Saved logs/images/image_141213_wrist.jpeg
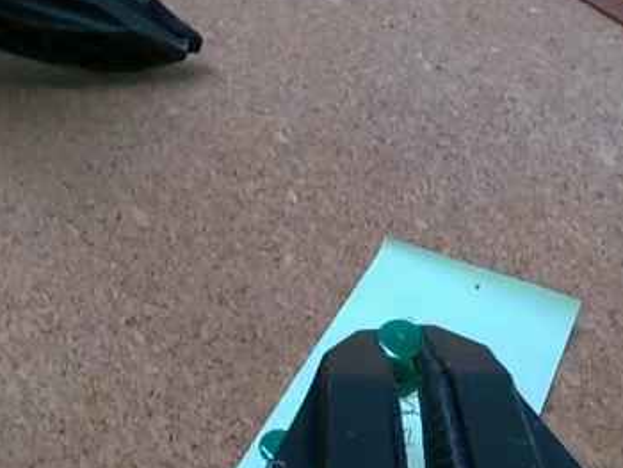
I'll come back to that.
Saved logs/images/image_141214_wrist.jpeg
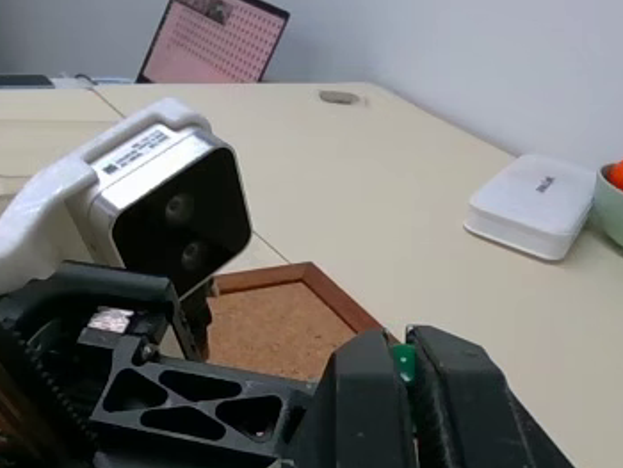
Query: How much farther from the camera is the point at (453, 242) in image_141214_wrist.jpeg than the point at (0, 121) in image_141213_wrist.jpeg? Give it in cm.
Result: 34.2cm
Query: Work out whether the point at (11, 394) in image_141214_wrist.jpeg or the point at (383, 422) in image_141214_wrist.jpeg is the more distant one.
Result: the point at (11, 394) in image_141214_wrist.jpeg
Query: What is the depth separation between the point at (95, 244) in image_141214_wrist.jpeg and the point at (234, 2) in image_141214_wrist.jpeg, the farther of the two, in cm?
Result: 95.4cm
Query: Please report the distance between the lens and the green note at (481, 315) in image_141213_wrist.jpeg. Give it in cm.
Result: 16.6cm
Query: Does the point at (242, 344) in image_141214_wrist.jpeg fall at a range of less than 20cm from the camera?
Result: no
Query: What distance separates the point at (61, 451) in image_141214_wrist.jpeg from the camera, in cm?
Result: 12.2cm
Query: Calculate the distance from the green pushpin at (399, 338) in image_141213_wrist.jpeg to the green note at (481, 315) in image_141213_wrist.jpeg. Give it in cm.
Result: 7.6cm
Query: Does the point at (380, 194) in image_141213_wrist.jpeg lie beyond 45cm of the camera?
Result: no
